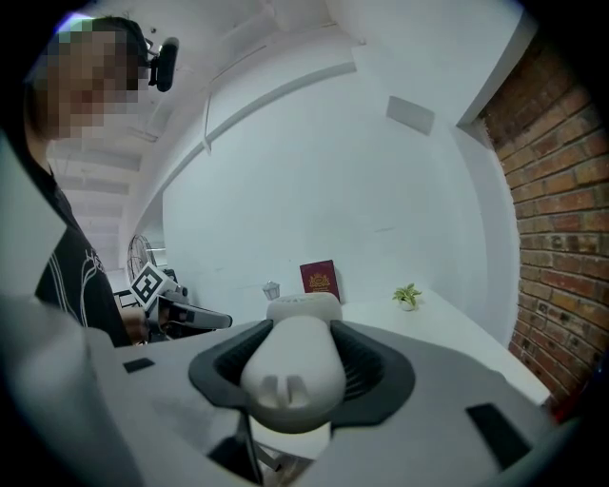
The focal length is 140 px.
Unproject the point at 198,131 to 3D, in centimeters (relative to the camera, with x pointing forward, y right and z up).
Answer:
(91.6, -95.8, 103.2)

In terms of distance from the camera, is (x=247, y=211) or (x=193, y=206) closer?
(x=247, y=211)

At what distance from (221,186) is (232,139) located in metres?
0.37

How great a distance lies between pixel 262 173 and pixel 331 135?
43.7 cm

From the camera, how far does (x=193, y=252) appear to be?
40.42 inches

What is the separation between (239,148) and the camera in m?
0.82

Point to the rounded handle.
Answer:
(293,366)

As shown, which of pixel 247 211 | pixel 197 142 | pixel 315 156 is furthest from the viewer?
pixel 197 142

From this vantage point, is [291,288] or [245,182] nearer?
[291,288]

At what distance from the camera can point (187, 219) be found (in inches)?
41.12

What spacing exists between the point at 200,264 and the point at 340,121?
4.465 ft

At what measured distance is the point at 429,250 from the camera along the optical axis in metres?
0.51

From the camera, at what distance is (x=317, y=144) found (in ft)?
2.15

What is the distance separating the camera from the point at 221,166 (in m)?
0.89

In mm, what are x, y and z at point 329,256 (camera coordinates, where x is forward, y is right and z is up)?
(666, 118, -50)

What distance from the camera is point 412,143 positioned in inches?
19.65

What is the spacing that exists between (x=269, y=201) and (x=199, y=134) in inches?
41.28

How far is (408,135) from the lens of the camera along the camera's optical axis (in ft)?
1.64
